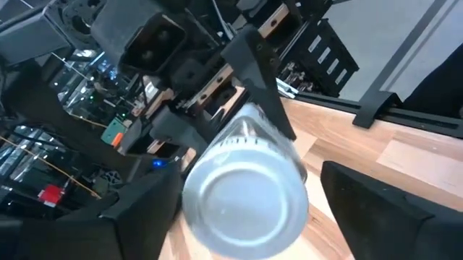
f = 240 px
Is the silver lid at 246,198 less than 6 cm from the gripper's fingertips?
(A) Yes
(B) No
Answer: (A) Yes
